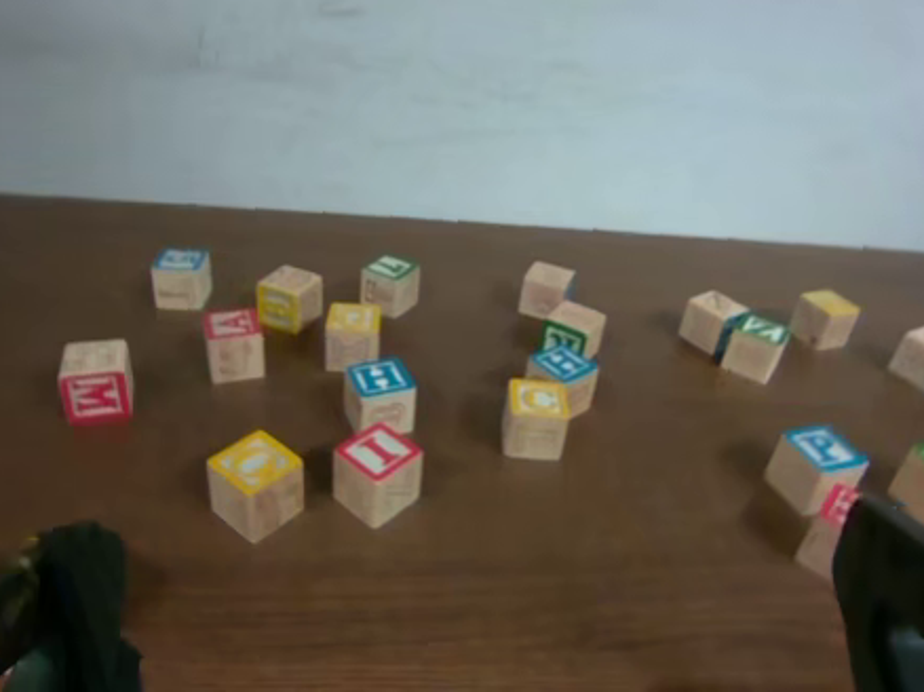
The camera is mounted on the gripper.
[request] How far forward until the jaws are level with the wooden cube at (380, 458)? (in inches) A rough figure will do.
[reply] ~7 in
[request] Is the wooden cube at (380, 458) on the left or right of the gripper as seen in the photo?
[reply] left
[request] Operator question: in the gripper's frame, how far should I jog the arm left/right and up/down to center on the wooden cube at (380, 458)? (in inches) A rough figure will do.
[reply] left by 1 in, then down by 5 in
